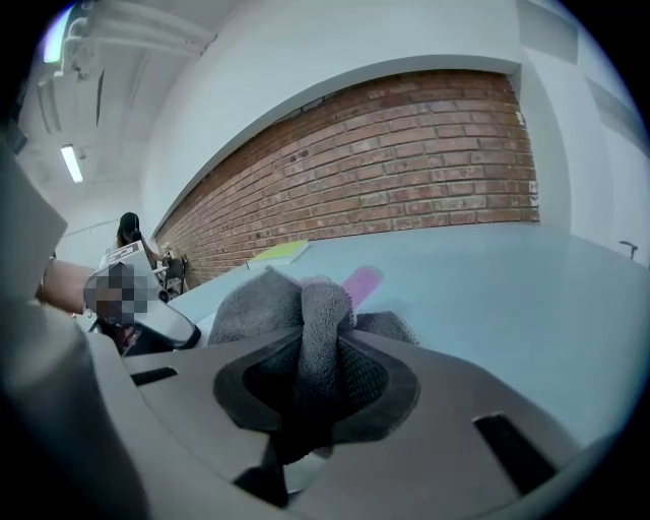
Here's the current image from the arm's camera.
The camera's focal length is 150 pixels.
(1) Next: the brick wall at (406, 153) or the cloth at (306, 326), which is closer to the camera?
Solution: cloth
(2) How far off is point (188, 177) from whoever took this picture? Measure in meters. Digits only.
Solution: 0.982
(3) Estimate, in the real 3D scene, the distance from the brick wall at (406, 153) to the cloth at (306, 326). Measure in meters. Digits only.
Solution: 0.708
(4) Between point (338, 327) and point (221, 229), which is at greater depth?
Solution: point (221, 229)
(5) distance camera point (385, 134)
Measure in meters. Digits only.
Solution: 0.514
